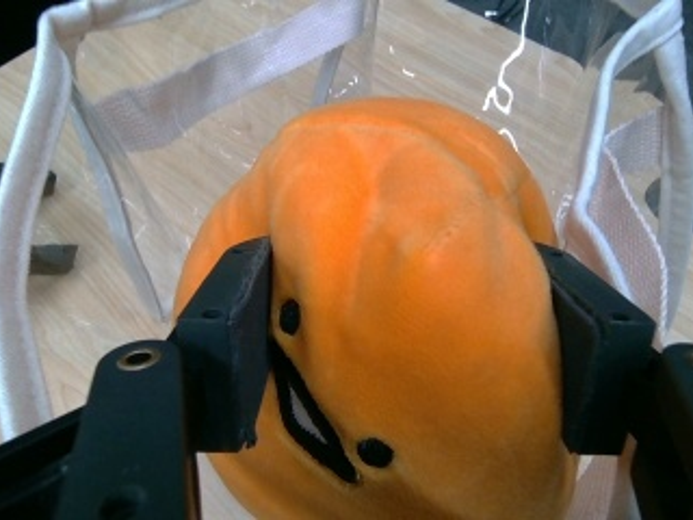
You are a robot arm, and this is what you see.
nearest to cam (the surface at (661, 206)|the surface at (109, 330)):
The surface at (661, 206).
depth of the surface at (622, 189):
6.1 inches.
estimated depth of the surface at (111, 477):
1.9 inches.
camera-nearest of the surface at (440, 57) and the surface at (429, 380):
The surface at (429, 380).
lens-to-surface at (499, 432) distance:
3.0 inches.
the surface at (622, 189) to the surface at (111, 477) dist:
6.4 inches.
